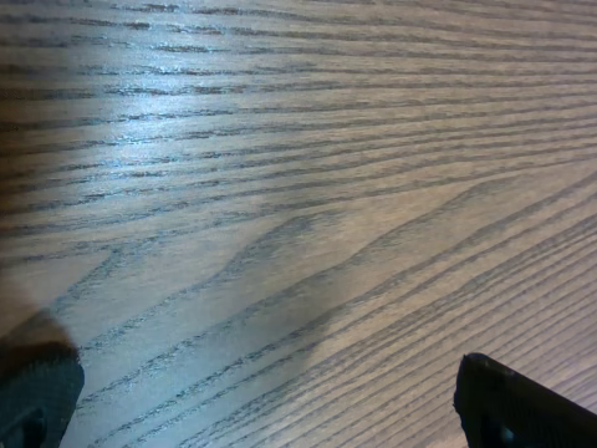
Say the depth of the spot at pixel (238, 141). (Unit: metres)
I'd estimate 0.102m.
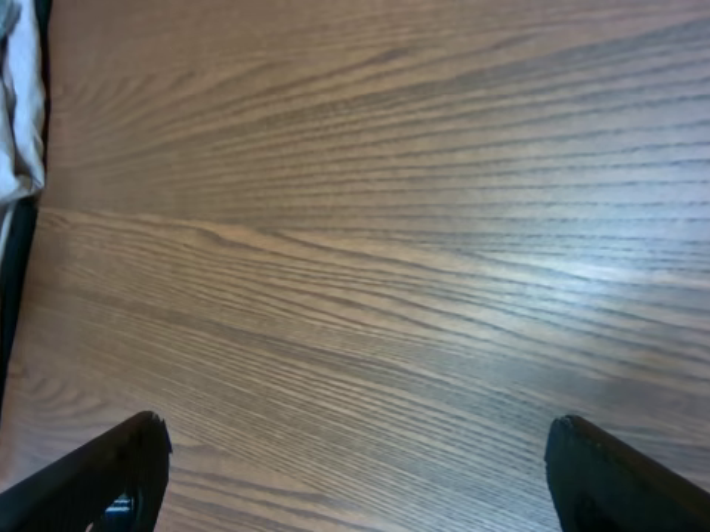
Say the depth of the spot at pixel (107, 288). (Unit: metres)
I'd estimate 0.419m.
